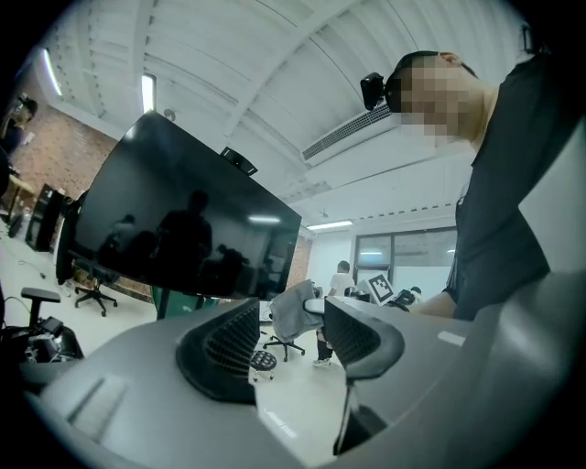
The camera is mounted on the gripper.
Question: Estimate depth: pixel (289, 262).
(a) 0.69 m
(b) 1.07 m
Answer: b

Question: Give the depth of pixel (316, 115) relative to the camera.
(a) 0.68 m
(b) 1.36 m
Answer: b

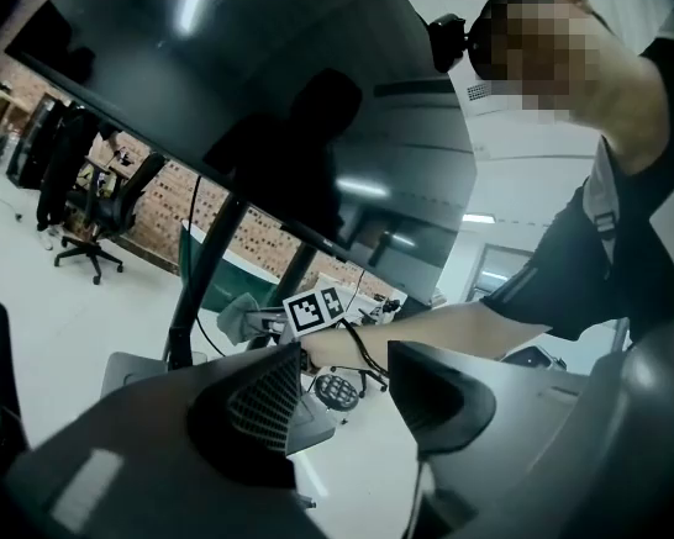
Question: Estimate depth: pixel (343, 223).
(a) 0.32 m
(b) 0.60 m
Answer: a

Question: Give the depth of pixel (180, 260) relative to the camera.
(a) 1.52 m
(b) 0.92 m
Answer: a

